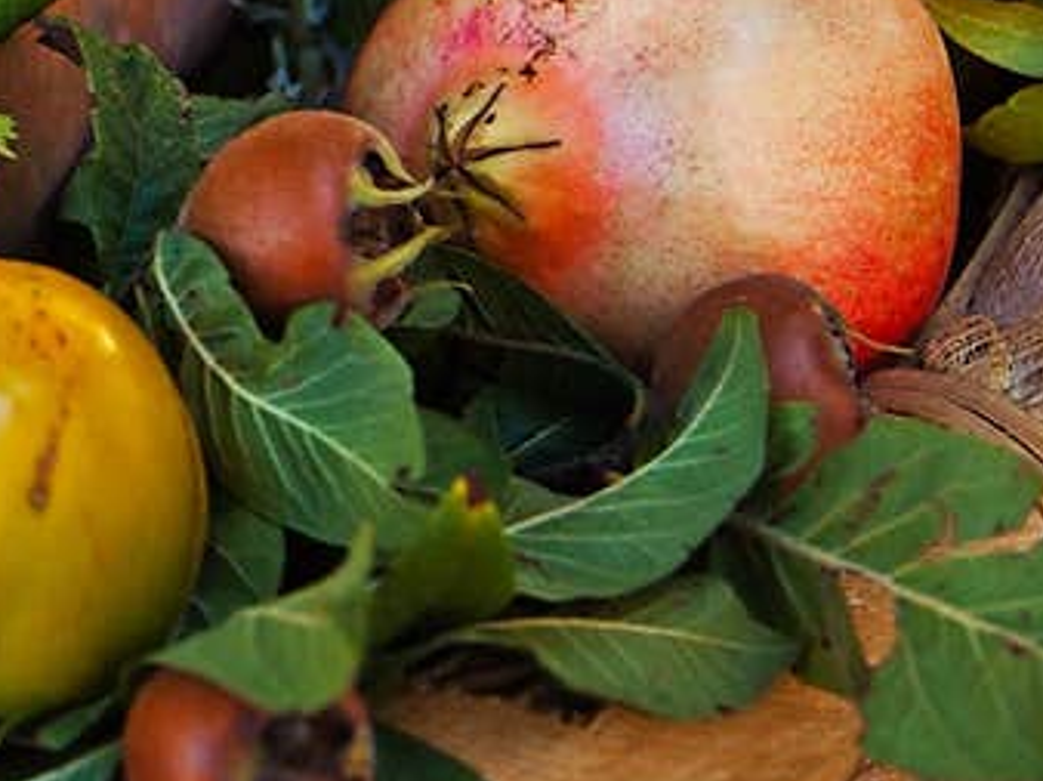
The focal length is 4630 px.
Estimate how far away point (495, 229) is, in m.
0.737
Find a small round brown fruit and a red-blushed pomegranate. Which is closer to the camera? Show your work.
Small round brown fruit: pixel (245, 776), depth ≈ 59.8 cm
Red-blushed pomegranate: pixel (677, 100), depth ≈ 72.9 cm
Comparison: 59.8 < 72.9
Closer: small round brown fruit
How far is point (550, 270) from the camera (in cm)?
73.4
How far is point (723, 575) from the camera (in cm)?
67.4
